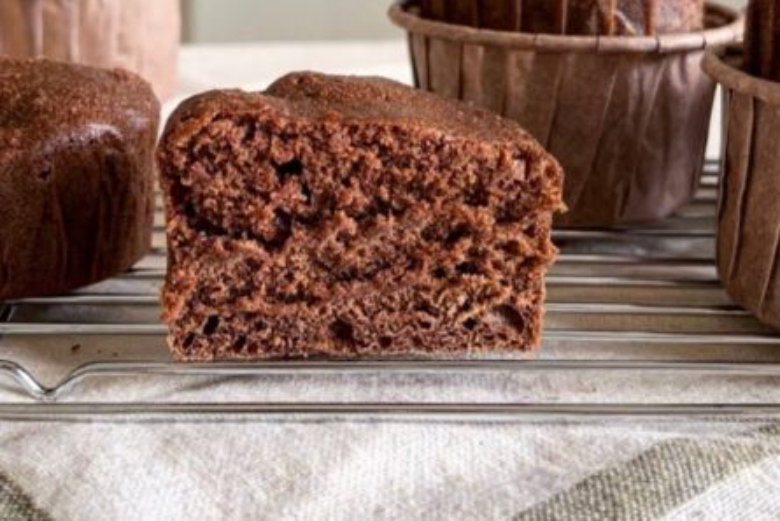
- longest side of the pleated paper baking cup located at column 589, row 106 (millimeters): 68
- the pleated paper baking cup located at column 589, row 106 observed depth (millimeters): 344
